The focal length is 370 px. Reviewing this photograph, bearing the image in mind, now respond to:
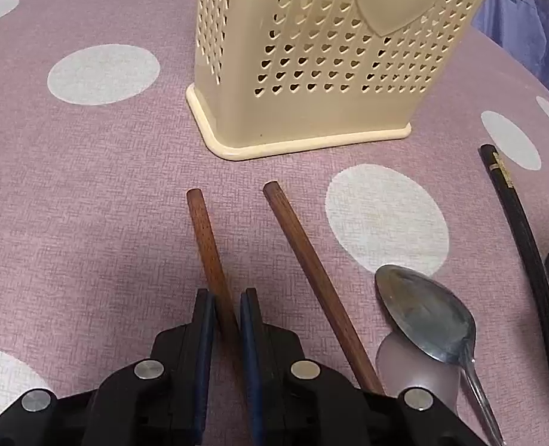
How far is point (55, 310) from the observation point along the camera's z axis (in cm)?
11.2

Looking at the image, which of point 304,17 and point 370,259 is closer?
point 304,17

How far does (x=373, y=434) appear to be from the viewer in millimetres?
69

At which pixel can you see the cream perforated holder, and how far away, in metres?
[343, 4], 0.120 metres

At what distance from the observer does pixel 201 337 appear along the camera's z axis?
0.092 metres

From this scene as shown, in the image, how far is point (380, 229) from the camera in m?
0.169

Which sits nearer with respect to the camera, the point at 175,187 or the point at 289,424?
the point at 289,424

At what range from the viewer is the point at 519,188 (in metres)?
0.224

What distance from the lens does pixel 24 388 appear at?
0.306ft

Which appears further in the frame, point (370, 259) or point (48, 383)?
point (370, 259)

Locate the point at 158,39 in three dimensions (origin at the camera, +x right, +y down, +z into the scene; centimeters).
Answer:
(-7.7, -12.7, 22.2)

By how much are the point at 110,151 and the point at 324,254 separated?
10.8 centimetres

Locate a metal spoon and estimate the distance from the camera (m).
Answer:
[428,314], 0.138 m

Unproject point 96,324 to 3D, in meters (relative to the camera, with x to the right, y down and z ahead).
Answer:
(-0.061, 0.037, 0.114)

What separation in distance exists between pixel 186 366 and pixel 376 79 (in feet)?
0.490

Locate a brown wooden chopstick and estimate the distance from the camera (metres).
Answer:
[204,234], 0.143 metres

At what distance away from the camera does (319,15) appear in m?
0.121

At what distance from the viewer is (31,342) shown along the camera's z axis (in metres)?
0.103

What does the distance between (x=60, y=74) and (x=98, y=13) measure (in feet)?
0.307
